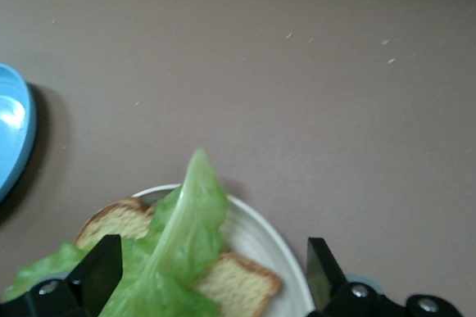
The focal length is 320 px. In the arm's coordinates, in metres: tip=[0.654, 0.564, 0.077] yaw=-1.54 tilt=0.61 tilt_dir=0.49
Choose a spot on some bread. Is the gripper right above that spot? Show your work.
Bread: pixel (236, 287)
Going straight down, the gripper lands at: (249, 250)
Error right in the picture ≈ -0.008 m
Error up in the picture ≈ -0.023 m
Picture right, in the arm's axes = (cos(yaw), sin(yaw)) = (cos(-1.54), sin(-1.54)) = (0.031, -1.000)
Picture up, in the arm's axes = (-sin(yaw), cos(yaw)) = (1.000, 0.031)
Move = error right × picture right + error up × picture up = -0.008 × (0.031, -1.000) + (-0.023) × (1.000, 0.031) = (-0.023, 0.007) m
Goal = tip + move = (0.654, 0.564) + (-0.023, 0.007) = (0.631, 0.571) m
Distance to move = √((-0.023)² + 0.007²) = 0.024 m
Lined up (within 0.02 m)? 0.024 ≥ 0.02, so no
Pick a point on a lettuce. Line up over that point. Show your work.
Lettuce: pixel (174, 251)
Going straight down, the gripper lands at: (249, 250)
Error right in the picture ≈ -0.036 m
Error up in the picture ≈ -0.001 m
Picture right, in the arm's axes = (cos(yaw), sin(yaw)) = (cos(-1.54), sin(-1.54)) = (0.031, -1.000)
Picture up, in the arm's axes = (-sin(yaw), cos(yaw)) = (1.000, 0.031)
Move = error right × picture right + error up × picture up = -0.036 × (0.031, -1.000) + (-0.001) × (1.000, 0.031) = (-0.002, 0.036) m
Goal = tip + move = (0.654, 0.564) + (-0.002, 0.036) = (0.652, 0.600) m
Distance to move = √((-0.002)² + 0.036²) = 0.036 m
Lined up before moving (within 0.02 m)? 0.036 ≥ 0.02, so no
